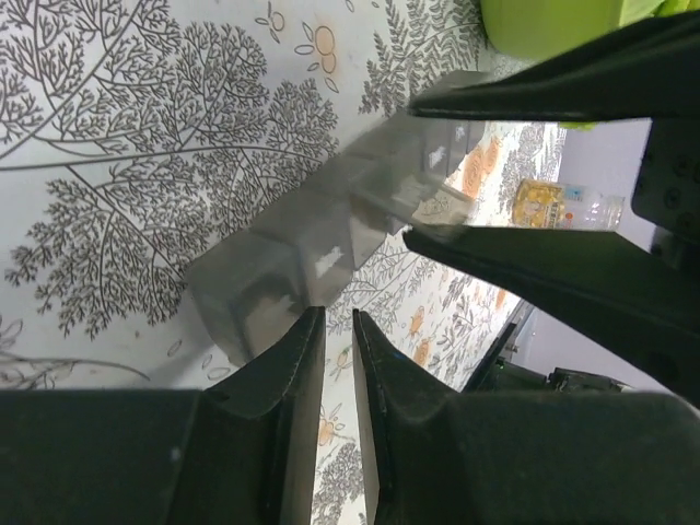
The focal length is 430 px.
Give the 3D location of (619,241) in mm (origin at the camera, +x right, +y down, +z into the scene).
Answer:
(92, -8, 140)

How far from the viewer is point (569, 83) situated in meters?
0.100

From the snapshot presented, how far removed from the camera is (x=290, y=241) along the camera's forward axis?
0.431 ft

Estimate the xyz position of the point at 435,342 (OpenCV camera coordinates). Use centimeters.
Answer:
(7.5, 6.0, 33.9)

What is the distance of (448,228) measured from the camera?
0.455 ft

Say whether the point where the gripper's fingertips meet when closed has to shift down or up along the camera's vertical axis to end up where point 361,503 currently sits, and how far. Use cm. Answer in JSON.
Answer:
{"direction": "down", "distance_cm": 14.4}

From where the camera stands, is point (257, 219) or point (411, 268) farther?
point (411, 268)

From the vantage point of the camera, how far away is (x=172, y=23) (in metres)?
0.108

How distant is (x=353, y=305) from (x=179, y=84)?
5.28 inches

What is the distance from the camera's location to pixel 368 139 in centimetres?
18.4

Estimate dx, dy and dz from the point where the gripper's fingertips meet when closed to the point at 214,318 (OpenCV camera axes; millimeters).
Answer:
(-37, -2, -19)

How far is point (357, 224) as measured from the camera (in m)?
0.157

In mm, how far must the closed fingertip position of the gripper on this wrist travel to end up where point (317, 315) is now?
15

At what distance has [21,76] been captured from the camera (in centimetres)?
8.5

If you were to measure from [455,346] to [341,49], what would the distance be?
29.4cm

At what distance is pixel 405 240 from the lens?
146mm

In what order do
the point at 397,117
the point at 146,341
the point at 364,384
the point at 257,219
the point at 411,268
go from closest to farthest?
the point at 364,384, the point at 146,341, the point at 257,219, the point at 397,117, the point at 411,268

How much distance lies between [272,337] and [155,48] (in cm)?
8.7

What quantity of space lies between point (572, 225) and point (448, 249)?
351 millimetres

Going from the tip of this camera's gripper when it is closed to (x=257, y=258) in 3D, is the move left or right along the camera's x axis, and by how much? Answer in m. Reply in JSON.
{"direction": "left", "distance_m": 0.024}

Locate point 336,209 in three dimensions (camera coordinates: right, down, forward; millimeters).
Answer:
(-2, -19, 143)

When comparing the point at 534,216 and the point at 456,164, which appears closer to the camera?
the point at 456,164

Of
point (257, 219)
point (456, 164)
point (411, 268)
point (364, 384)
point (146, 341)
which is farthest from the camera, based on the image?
point (411, 268)

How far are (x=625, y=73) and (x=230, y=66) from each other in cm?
10.1

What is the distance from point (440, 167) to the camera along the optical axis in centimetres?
20.3

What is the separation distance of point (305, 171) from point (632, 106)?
10.5cm

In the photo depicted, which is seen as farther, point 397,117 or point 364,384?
point 397,117
